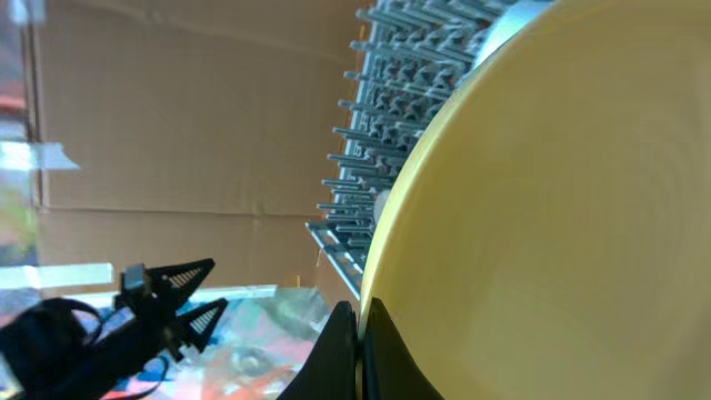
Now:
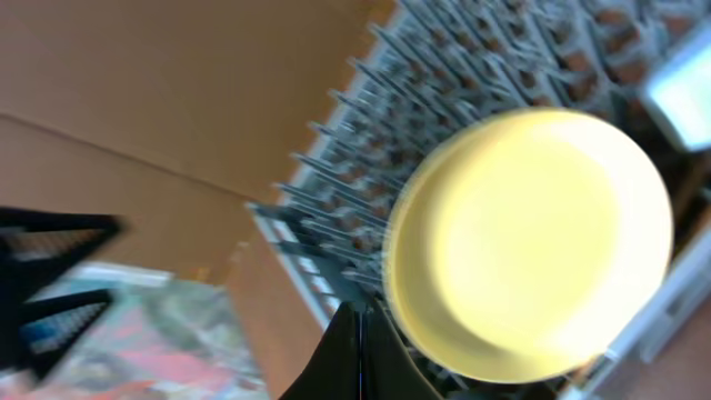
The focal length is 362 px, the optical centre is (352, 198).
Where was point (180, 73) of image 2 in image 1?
[235, 149]
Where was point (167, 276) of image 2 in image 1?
[274, 287]
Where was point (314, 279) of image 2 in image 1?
[353, 266]
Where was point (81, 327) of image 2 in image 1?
[212, 321]
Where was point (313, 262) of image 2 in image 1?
[350, 254]
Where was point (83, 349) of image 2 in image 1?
[234, 347]
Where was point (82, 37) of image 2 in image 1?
[173, 151]
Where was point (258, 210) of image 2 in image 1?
[310, 227]
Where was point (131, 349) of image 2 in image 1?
[268, 344]
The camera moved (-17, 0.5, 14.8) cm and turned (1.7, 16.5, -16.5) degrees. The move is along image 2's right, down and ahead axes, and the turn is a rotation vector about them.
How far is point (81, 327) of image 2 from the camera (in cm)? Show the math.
Same point in image 1: (212, 321)
Lens distortion: small
Without the rotation = (212, 321) rotated by (-1.7, -16.5, 16.5) degrees = (32, 287)
Parallax in x = 32 - 81 = -49 px
Pixels from centre = 32 - 352 = -320 px
Depth = (focal length · move right - pixels from centre · move ahead) / parallax = (362 · (-17) - (-320) · 14.8) / (-49) = (-6154 - (-4736)) / (-49) = -1418 / (-49) = 28.9 cm
